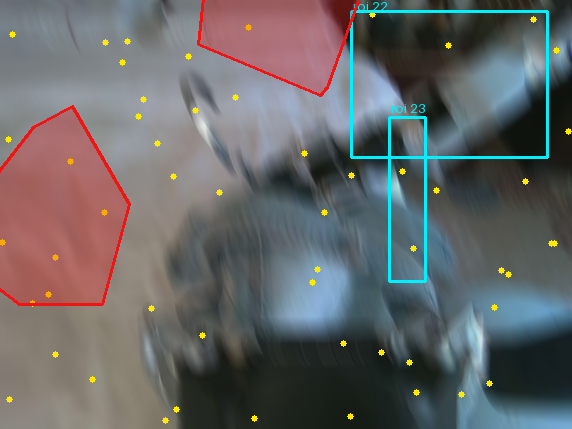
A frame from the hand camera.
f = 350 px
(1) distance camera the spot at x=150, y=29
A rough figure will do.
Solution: 1.5 m
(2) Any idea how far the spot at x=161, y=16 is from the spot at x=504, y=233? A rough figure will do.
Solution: 1.8 m
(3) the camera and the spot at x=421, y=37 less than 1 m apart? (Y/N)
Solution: N
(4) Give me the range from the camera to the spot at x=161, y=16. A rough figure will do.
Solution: 1.6 m
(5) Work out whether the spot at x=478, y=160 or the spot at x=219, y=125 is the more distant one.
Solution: The spot at x=478, y=160
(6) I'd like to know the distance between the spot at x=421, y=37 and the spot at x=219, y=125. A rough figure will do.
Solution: 1.1 m
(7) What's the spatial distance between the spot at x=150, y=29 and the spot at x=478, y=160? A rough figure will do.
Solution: 1.6 m
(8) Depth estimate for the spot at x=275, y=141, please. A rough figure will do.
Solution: 0.9 m
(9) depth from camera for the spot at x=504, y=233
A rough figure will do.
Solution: 1.5 m
